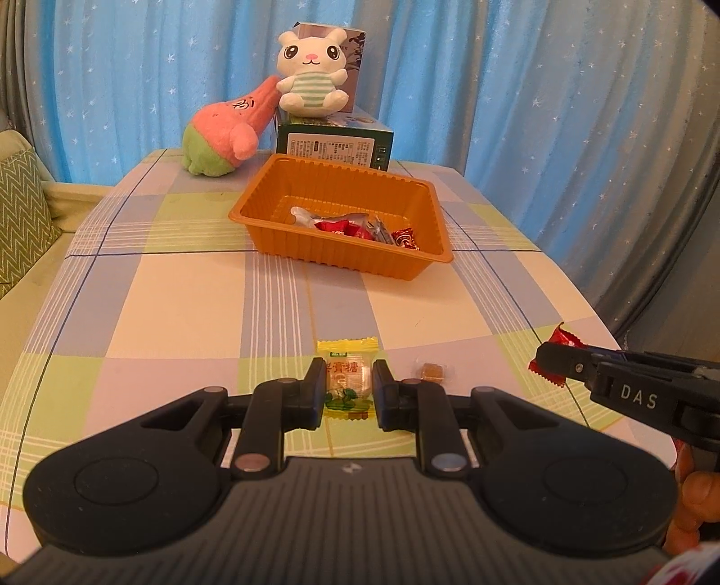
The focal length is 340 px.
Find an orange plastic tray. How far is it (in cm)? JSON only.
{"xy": [328, 190], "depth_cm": 54.2}
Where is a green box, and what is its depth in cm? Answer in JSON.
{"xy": [351, 139], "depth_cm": 54.4}
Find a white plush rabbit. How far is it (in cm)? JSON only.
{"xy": [311, 64], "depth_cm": 48.2}
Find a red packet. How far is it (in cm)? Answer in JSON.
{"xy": [561, 336], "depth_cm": 18.2}
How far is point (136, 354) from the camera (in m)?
0.28
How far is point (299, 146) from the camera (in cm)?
53.2
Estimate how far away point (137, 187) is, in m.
0.52
